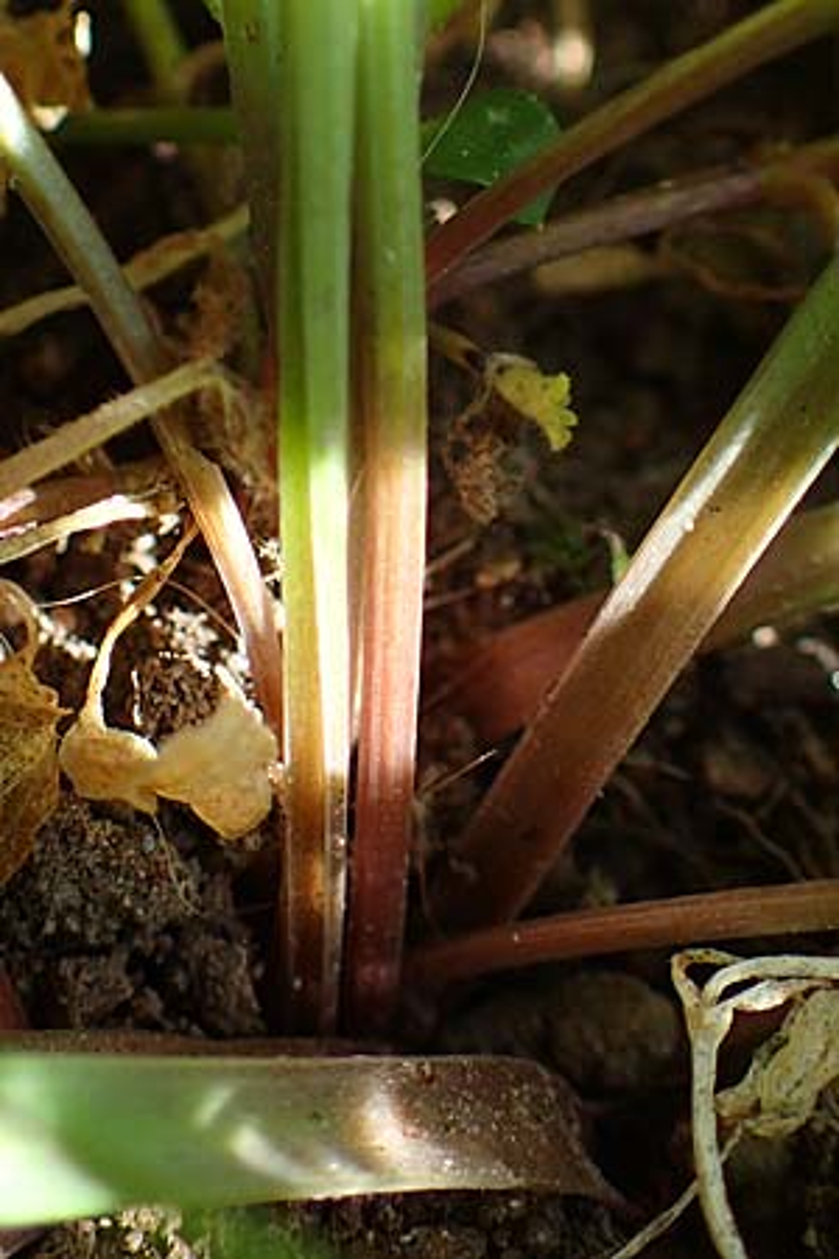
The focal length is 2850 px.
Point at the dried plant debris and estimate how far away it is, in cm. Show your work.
Pixel: (183, 756)
Endpoints: (90, 675), (264, 818)
Apparent size = sqrt((264 - 90)**2 + (818 - 675)**2) = 225 px
Actual size ~ 2.3 cm
Depth = focal length * actual size / apparent size = 2850 * 2.3 / 225 = 29.1 cm
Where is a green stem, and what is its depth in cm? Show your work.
Pixel: (149, 127)
Endpoints: (51, 135), (236, 127)
Apparent size = sqrt((236 - 51)**2 + (135 - 127)**2) = 185 px
Actual size ~ 2.3 cm
Depth = focal length * actual size / apparent size = 2850 * 2.3 / 185 = 35.4 cm
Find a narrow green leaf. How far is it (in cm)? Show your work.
Pixel: (490, 141)
Endpoints: (426, 144), (555, 138)
Apparent size = sqrt((555 - 426)**2 + (144 - 138)**2) = 129 px
Actual size ~ 1.4 cm
Depth = focal length * actual size / apparent size = 2850 * 1.4 / 129 = 30.9 cm
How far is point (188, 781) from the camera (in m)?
0.29
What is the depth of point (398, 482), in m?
0.29
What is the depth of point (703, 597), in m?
0.30
